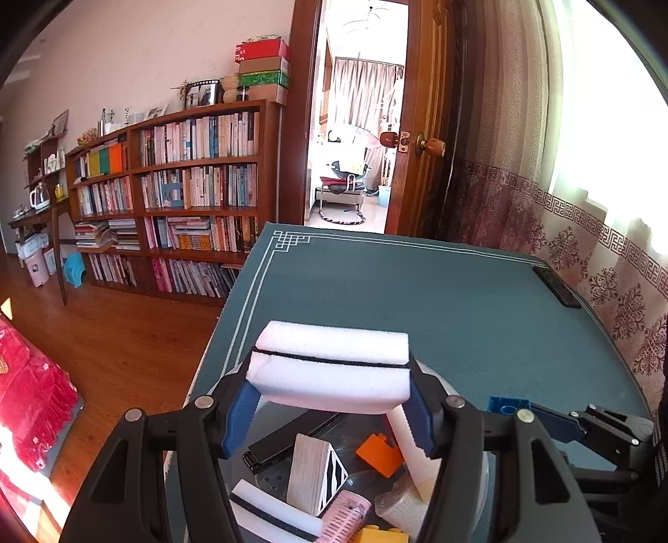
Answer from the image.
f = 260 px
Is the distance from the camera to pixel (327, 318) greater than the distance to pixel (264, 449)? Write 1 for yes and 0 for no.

1

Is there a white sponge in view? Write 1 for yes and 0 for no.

1

